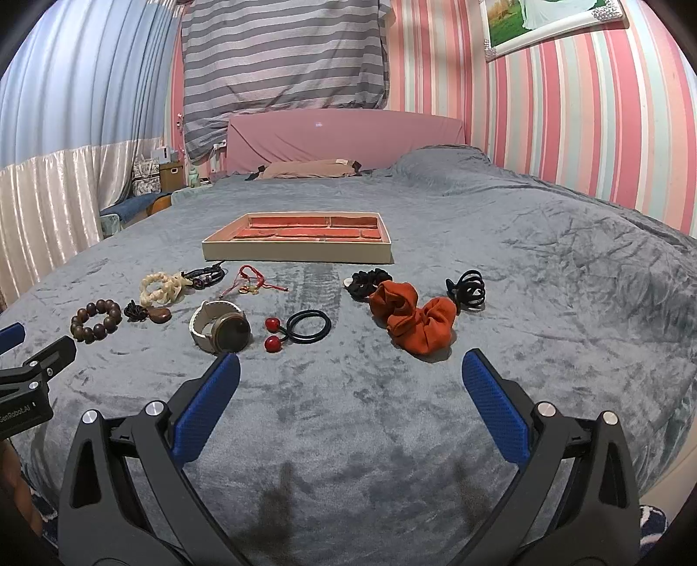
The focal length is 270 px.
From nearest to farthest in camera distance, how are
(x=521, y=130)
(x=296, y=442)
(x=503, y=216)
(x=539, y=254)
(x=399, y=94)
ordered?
1. (x=296, y=442)
2. (x=539, y=254)
3. (x=503, y=216)
4. (x=521, y=130)
5. (x=399, y=94)

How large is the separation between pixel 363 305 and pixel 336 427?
176mm

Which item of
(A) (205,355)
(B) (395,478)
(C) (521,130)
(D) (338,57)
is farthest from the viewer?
(D) (338,57)

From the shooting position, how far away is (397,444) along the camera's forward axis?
0.160 meters

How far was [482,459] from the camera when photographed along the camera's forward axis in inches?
5.51

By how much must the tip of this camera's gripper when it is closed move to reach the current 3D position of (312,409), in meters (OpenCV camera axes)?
(-0.028, 0.064, 0.058)

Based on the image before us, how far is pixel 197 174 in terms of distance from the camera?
79.39 inches

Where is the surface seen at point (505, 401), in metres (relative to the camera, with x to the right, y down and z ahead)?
(0.051, 0.040, 0.069)

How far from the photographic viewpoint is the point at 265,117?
1860mm

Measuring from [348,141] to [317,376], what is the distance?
2.083m

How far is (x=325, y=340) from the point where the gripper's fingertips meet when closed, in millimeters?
146

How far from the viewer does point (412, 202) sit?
95.9 cm

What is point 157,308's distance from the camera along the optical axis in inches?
11.42

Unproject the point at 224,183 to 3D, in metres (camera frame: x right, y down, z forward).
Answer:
(-0.799, -0.604, 1.533)

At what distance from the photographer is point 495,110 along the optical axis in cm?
144.0

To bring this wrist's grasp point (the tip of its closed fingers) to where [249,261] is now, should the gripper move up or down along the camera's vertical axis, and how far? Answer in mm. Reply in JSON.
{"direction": "up", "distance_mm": 63}

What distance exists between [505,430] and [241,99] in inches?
96.95

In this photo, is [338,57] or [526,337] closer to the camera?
[526,337]

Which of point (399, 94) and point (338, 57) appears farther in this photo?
point (399, 94)

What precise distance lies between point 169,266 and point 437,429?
1.617 feet

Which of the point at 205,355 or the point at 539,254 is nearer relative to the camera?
the point at 205,355

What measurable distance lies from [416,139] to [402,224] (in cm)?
165.1

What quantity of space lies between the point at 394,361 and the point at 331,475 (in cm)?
12.8

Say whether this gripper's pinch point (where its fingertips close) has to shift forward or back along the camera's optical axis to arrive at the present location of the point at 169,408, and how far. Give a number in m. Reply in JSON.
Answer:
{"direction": "back", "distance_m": 0.067}

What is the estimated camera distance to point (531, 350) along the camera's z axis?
0.770 ft

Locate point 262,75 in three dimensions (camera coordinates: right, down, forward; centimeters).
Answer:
(-70.1, -164.4, 165.8)

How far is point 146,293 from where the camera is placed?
12.22 inches
